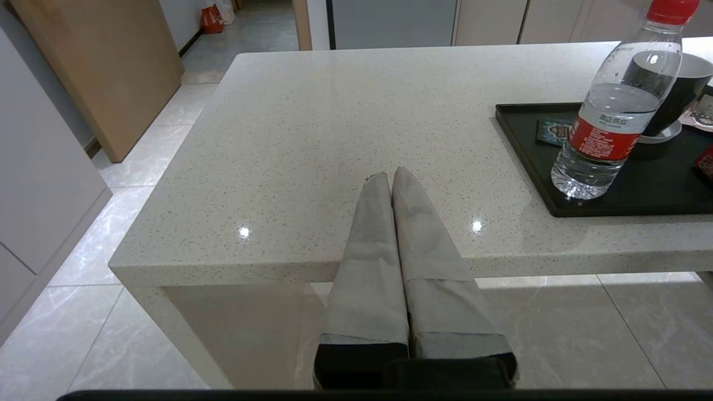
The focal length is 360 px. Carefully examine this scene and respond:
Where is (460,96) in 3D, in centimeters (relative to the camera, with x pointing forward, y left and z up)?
(63.9, -18.3, 19.7)

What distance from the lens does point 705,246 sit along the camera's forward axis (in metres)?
0.378

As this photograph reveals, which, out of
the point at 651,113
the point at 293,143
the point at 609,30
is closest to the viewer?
the point at 651,113

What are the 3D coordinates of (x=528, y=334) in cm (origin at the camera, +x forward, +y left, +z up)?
(118.9, -56.8, -42.9)

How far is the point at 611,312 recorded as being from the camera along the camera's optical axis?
4.028 feet

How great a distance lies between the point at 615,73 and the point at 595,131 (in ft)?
0.194

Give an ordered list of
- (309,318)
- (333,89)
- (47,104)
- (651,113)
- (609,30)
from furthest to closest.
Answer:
(609,30), (47,104), (309,318), (333,89), (651,113)

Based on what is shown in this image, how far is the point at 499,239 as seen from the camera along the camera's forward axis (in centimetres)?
39.3

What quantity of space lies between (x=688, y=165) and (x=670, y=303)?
1082 mm

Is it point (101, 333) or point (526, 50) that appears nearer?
point (526, 50)

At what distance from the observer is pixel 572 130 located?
401mm

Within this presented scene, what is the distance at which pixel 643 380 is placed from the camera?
3.519 feet

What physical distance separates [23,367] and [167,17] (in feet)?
9.548

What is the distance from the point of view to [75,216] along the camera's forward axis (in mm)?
1548

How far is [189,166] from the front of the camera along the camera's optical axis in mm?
493

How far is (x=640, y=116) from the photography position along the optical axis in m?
0.349

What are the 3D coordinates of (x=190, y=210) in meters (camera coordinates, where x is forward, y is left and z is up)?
(0.429, 0.202, -0.005)

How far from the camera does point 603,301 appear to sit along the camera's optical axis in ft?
4.123

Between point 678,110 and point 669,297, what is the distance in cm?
113.2

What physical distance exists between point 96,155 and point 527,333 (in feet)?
7.583

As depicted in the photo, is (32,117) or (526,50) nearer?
(526,50)

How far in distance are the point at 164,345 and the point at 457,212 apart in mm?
1215

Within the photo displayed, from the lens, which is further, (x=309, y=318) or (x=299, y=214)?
(x=309, y=318)
